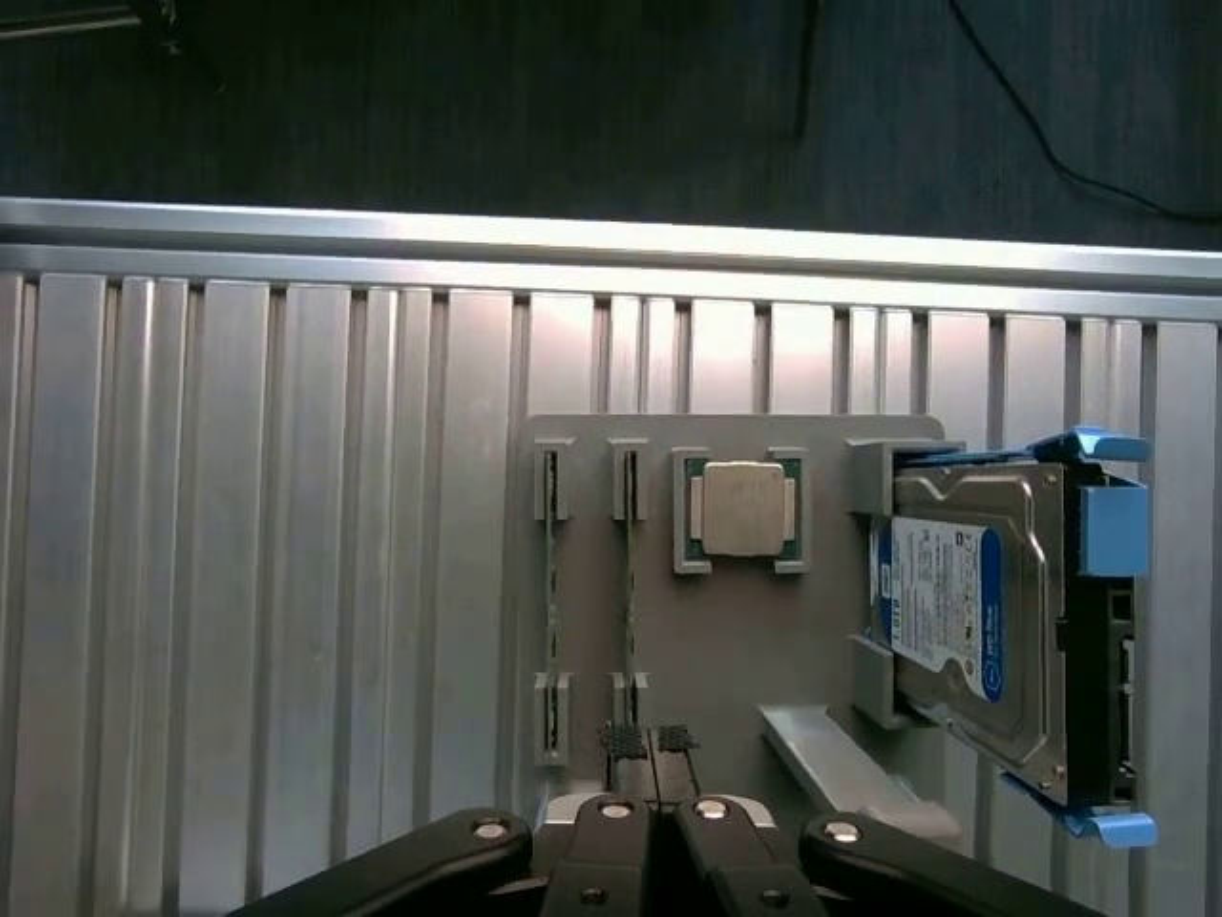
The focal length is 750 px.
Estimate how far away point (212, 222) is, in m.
0.364
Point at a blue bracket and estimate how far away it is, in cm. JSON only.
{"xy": [1121, 830], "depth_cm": 20.6}
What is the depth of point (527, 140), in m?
1.239
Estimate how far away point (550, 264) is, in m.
0.374
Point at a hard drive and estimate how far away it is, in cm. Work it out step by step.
Position in the image: (1007, 640)
Edge pixels: (1001, 465), (1004, 769)
Size in the image = √((1004 − 1001)² + (769 − 465)²) = 304 px
Physical size ≈ 10.0 cm
Depth = focal length × physical size / size in the image = 750 × 10.0 / 304 = 24.7 cm
